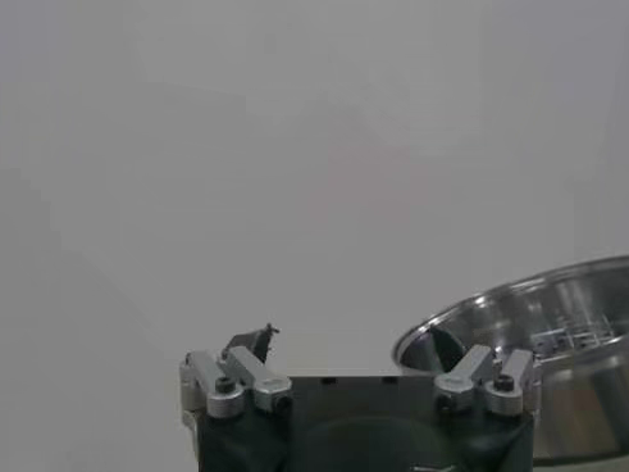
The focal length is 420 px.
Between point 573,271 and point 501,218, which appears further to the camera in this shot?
point 501,218

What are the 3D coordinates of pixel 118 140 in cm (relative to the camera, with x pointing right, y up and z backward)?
(-29.9, 14.6, -65.3)

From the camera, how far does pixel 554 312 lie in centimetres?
50.6

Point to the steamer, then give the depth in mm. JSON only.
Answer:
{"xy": [584, 353], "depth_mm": 270}

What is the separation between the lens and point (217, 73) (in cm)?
65.9

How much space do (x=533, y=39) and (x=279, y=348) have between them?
0.660m

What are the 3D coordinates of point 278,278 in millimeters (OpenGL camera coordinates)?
(-56, -68, -668)

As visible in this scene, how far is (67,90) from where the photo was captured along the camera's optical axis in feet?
2.125

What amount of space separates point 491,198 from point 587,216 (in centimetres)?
17.1

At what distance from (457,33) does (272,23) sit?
11.92 inches

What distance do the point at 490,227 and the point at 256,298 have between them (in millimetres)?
396

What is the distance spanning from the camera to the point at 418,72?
2.225ft

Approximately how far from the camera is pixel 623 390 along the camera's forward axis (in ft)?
0.880

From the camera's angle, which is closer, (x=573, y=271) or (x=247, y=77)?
(x=573, y=271)

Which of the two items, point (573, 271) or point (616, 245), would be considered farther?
point (616, 245)

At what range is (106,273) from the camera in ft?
2.155

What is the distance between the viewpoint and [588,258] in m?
0.689

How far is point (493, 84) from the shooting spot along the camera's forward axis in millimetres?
685
